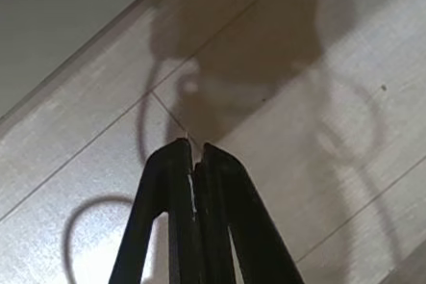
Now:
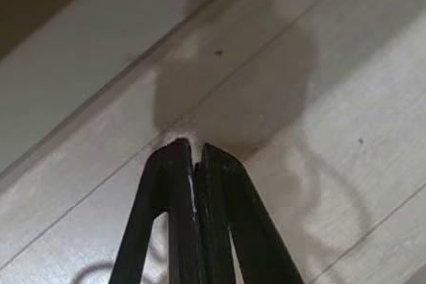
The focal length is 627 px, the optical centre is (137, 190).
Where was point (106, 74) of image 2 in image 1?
[102, 17]
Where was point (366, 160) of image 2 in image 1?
[389, 108]
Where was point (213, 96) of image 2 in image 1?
[222, 38]
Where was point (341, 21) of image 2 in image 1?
out of view
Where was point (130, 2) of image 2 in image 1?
out of view
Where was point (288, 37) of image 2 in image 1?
out of view
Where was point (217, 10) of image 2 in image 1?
out of view
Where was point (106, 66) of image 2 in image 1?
[102, 8]
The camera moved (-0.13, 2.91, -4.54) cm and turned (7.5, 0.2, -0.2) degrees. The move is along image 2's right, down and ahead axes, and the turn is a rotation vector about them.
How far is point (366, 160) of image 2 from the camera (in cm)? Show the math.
Same point in image 1: (389, 108)
Lens distortion: small
Without the rotation = (389, 108) rotated by (-7.5, -0.2, 0.2) degrees = (385, 191)
Disparity in y = 191 − 160 = 31 px
Pixels from centre = 191 − 190 = 1 px
Depth = (focal length × move down − pixels from centre × move ahead) / disparity = (627 × 2.91 − 1 × (-4.54)) / 31 = (1824.57 − (-4.54)) / 31 = 1829.11 / 31 = 59.0 cm
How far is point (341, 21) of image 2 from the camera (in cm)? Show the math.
Same point in image 1: out of view, so can't triangulate
Estimated depth ≈ 58.9 cm
